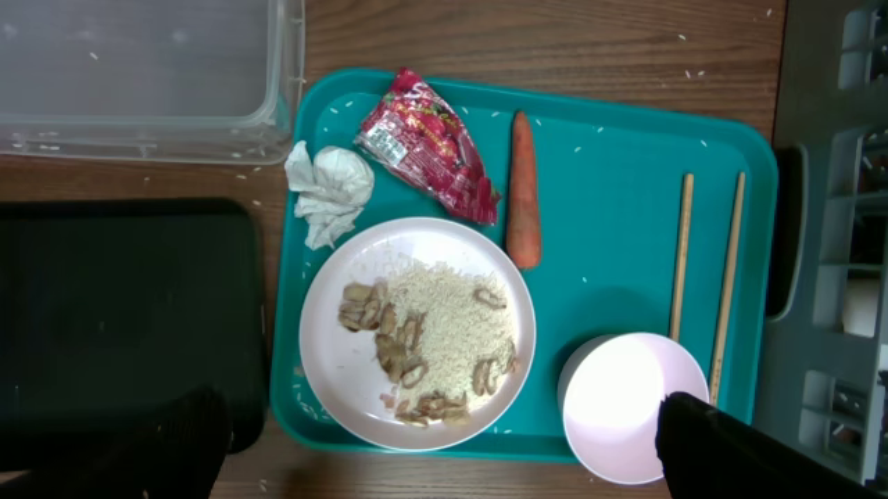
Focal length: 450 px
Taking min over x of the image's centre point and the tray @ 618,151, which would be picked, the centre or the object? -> the centre
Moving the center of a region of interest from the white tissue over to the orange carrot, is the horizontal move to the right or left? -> right
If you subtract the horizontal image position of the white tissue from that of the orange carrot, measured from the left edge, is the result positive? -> yes
